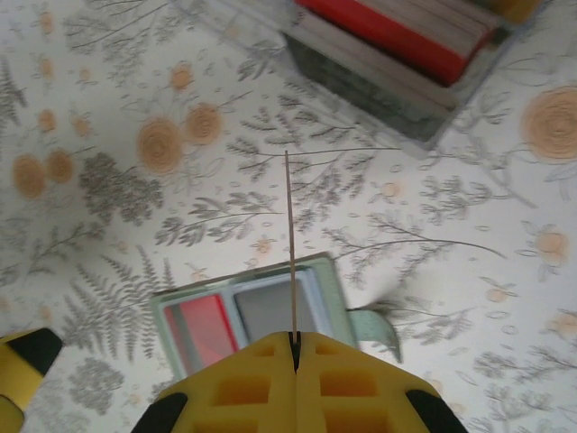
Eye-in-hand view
depth from camera for the point at 134,232
No need to be exact. -> ~11 in
Next: the open grey-green bifold wallet located at 333,308 or the point at 383,367, which is closer to the camera? -> The point at 383,367
Depth ordering question: the point at 233,373 in front of the point at 407,163 relative to the camera? (yes/no) -> Yes
depth from camera for the point at 104,166
No need to be exact. -> ~11 in
Looking at this photo, what's the depth of the point at 172,343? No need to be exact. -> ~12 in
